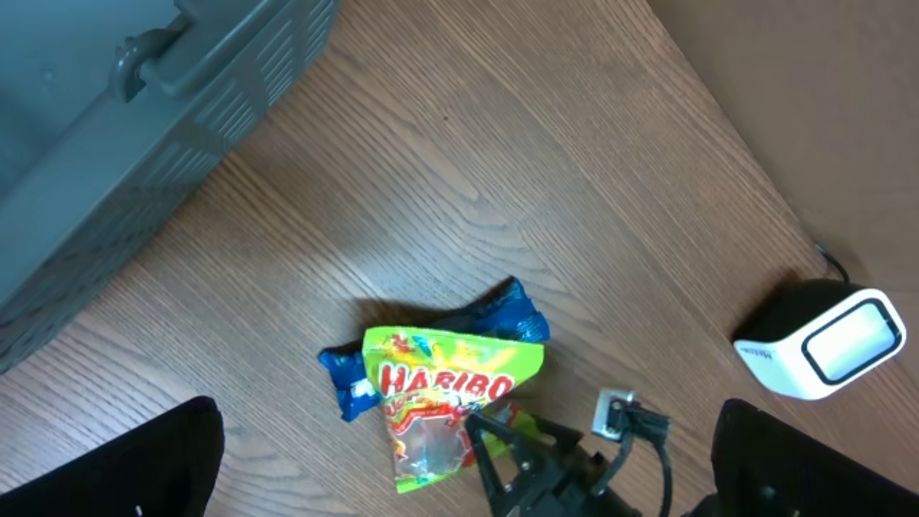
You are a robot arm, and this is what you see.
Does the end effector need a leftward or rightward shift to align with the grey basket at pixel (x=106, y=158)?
left
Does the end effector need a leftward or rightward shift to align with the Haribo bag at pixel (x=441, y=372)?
left
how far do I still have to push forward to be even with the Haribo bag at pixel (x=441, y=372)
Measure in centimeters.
22.5 centimeters
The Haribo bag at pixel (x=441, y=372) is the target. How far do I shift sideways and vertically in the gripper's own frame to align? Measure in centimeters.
1.6 centimeters to the left, 17.4 centimeters down
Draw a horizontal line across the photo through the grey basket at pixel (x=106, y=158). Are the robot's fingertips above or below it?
below
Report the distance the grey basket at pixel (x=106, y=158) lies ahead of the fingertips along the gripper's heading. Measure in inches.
3.5 inches
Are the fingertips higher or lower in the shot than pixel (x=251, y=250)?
lower
